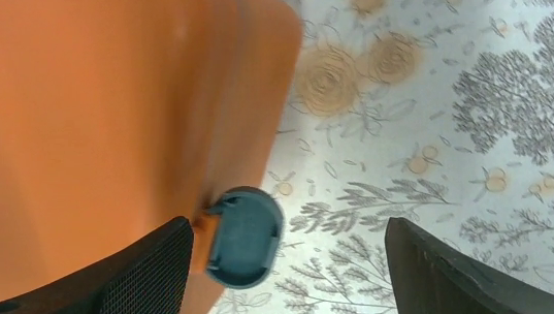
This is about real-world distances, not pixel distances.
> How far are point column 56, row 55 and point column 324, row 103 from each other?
About 6.7 inches
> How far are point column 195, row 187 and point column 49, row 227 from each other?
About 2.2 inches
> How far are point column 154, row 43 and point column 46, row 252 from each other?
About 3.7 inches
